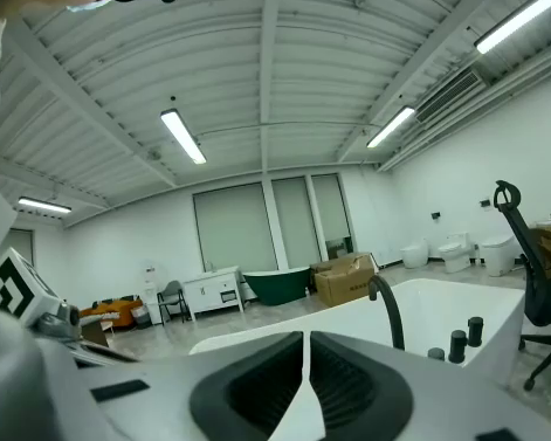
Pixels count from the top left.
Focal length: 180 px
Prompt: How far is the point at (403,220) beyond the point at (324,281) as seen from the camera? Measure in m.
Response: 1.50

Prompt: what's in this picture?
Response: A wide-angle view from a robot gripper of a white room with bathtubs, toilets, a white cabinet, a cardboard box and office-style chairs.

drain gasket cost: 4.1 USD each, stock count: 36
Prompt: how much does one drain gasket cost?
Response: One drain gasket costs 4.1 USD.

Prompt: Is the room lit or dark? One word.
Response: Lit

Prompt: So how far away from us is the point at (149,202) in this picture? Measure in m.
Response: 3.58

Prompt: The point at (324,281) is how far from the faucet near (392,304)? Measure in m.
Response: 2.20

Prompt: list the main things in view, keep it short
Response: Bathtubs, toilets, cardboard box, white cabinet, chairs, ceiling lights

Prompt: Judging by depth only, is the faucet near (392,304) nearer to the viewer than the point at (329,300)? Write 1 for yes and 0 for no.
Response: 1

